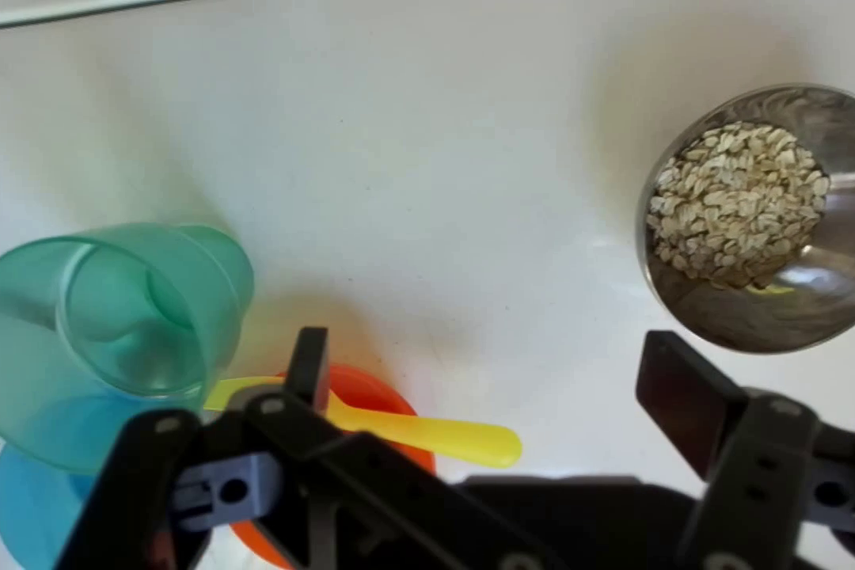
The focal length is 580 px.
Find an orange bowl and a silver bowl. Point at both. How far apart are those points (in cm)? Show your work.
Orange bowl: at (359, 389), depth ≈ 31.2 cm
Silver bowl: at (781, 317), depth ≈ 28.4 cm
Offset across the image ≈ 21.1 cm
Depth offset = 31.2 - 28.4 = 2.8 cm
Distance = sqrt(offset across the image^2 + depth offset^2) = sqrt(21.1^2 + 2.8^2) = 21.3 cm
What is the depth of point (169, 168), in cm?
32.7
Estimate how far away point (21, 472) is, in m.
0.335
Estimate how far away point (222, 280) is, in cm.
24.9
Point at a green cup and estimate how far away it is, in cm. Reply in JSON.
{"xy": [99, 329], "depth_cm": 29.4}
